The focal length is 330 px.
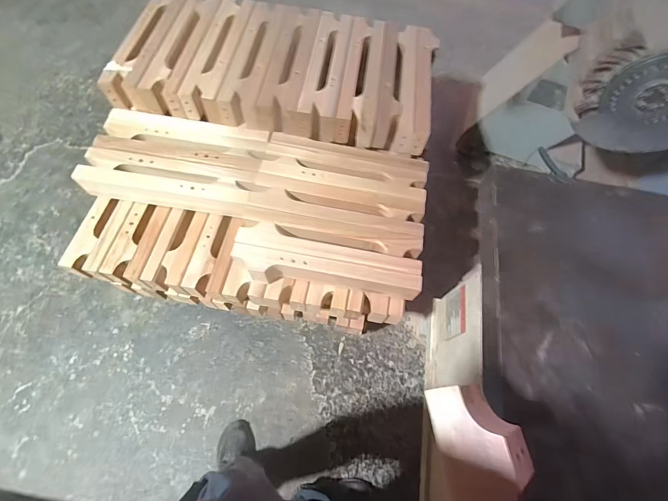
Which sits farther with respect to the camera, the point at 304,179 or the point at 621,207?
the point at 304,179

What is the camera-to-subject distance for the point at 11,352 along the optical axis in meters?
1.244

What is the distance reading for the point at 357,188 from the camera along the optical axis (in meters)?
1.009

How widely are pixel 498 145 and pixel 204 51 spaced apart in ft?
4.949

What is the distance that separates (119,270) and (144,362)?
49.1 cm

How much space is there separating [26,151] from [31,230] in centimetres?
44.8

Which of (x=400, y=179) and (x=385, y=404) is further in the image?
(x=385, y=404)

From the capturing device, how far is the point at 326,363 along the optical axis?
1.262 metres

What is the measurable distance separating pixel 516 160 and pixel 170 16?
1724mm

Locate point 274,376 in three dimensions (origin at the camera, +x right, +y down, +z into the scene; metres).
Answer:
(-0.225, 0.477, 1.243)

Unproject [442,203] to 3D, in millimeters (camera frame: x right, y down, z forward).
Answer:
(591, -253, 1778)

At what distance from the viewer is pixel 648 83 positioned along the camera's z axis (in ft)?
2.950

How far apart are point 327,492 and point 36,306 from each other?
1327 millimetres

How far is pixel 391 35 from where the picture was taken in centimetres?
118.2

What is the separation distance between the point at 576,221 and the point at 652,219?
148 mm

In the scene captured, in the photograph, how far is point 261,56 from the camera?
3.489 ft

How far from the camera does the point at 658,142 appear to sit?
1.025 metres

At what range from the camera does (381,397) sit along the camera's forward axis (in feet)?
4.029

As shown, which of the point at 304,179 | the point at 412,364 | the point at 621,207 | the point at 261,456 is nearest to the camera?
the point at 621,207

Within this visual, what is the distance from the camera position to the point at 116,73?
982 mm

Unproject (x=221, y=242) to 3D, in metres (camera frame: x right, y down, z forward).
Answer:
(-0.348, -0.026, 1.007)

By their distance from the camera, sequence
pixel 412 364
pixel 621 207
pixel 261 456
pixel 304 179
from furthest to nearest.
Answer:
1. pixel 412 364
2. pixel 261 456
3. pixel 304 179
4. pixel 621 207

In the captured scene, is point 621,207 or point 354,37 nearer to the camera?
point 621,207
